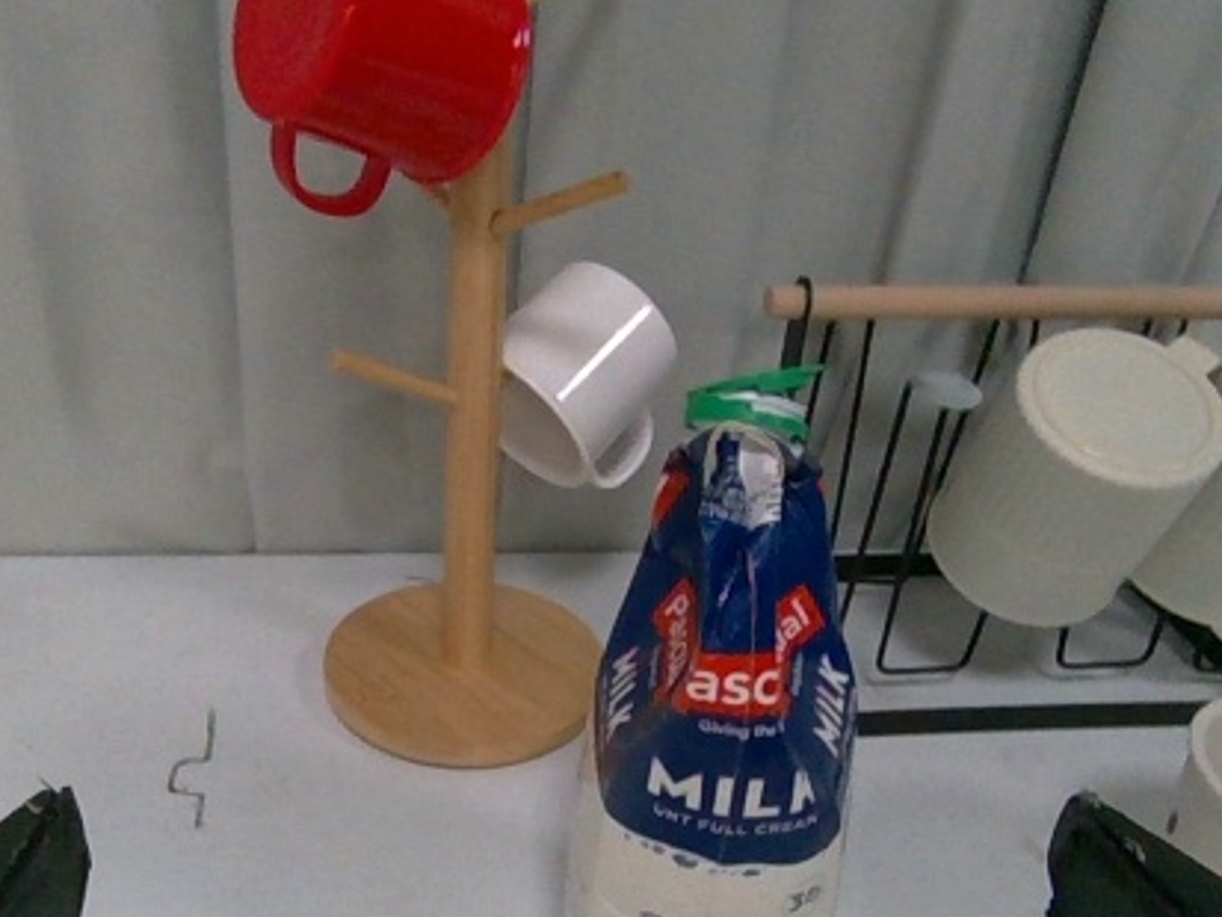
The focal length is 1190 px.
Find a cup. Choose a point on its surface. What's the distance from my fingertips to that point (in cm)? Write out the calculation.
Where the fingertips would meet: pixel (541, 802), depth ~ 10.2 cm
Cup: pixel (383, 39), depth ~ 34.4 cm
Forward = object depth - fingertip depth = 34.4 - 10.2 = 24.2 cm
Right of the fingertips ~ -2.5 cm
Down from the fingertips ~ -17.1 cm
Total distance = sqrt(forward**2 + right**2 + down**2) = sqrt(24.2**2 + (-2.5)**2 + (-17.1)**2) = 29.7 cm
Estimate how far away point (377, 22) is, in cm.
34.1
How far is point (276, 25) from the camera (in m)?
0.358
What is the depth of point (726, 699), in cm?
26.8
